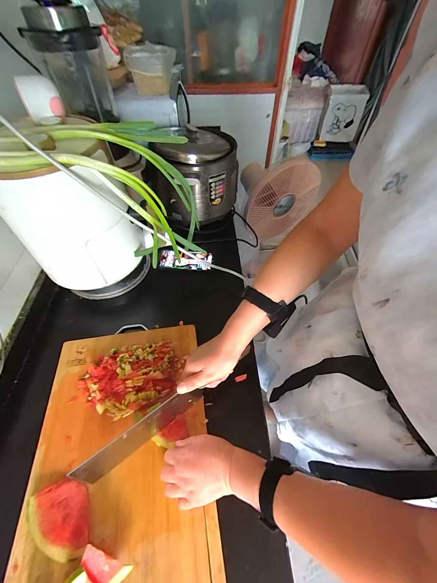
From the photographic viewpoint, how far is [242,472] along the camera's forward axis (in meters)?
0.341

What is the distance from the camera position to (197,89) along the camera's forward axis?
1.277 meters

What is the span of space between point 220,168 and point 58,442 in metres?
0.735

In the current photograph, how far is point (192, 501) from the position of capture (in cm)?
35.0

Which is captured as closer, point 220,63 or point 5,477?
point 5,477

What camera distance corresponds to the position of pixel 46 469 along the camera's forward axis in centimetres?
40.2

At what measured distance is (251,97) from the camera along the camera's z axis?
1335mm

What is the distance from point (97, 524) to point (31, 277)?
1.724 feet

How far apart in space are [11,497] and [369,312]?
25.49 inches

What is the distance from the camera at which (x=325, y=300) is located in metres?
0.378

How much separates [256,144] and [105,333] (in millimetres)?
1405

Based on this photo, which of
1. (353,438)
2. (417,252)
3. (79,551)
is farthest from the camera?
(79,551)

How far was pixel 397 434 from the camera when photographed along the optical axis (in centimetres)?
25.3

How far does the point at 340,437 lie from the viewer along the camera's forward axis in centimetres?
31.9

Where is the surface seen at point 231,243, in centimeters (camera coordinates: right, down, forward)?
(4.4, -15.8, 79.8)

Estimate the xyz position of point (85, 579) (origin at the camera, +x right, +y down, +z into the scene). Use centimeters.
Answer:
(-16.7, 36.1, 30.4)

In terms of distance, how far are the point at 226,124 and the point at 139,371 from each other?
4.812 feet

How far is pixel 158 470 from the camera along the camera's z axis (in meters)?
0.405

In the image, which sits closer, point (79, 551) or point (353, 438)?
point (353, 438)

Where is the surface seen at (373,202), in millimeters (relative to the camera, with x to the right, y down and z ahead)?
(123, -71, 194)

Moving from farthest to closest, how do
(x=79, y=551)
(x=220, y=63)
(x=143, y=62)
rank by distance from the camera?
(x=220, y=63)
(x=143, y=62)
(x=79, y=551)

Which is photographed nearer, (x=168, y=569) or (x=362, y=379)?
(x=362, y=379)

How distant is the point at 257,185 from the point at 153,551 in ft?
3.336
